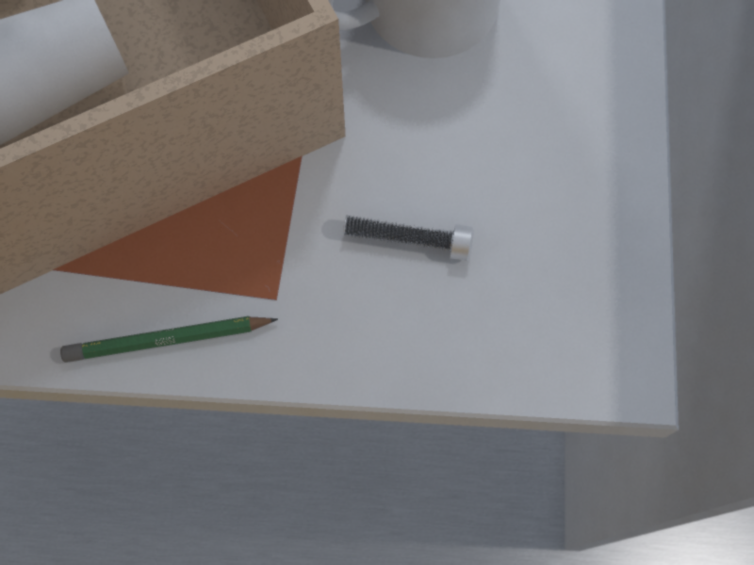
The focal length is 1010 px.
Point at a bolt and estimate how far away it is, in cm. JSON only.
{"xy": [410, 234], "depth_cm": 53.7}
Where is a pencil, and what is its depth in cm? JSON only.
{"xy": [162, 338], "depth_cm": 52.4}
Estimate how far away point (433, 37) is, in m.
0.562
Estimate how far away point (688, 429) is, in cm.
84.5
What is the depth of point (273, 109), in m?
0.501
